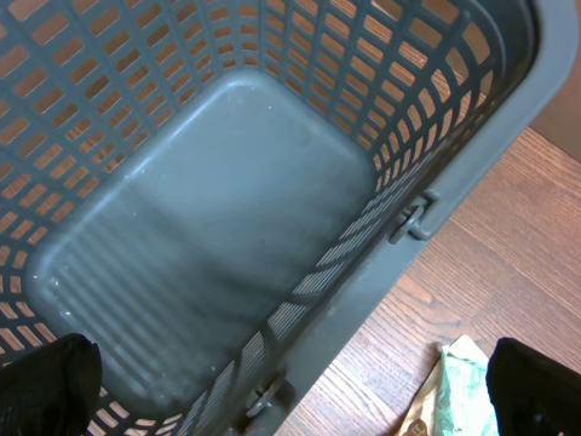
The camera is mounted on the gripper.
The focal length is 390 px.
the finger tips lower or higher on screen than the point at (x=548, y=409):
higher
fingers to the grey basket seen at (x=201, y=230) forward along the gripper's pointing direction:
30.9 cm
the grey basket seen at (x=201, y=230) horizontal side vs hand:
left
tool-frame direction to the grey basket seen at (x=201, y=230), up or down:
down
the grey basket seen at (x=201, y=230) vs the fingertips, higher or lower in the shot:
higher
